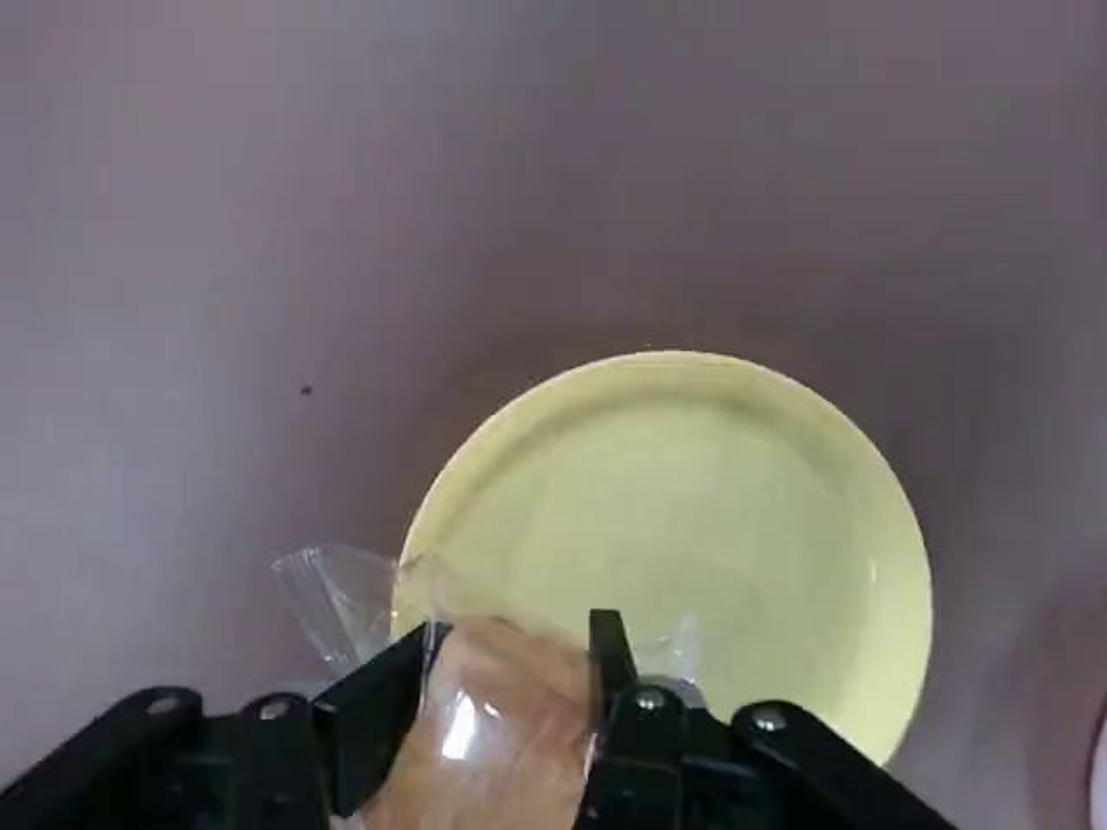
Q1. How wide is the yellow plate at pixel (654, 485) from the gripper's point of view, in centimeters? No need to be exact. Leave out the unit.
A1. 10

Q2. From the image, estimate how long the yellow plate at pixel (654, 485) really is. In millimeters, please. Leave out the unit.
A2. 172

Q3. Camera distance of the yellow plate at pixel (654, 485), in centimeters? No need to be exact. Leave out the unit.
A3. 24

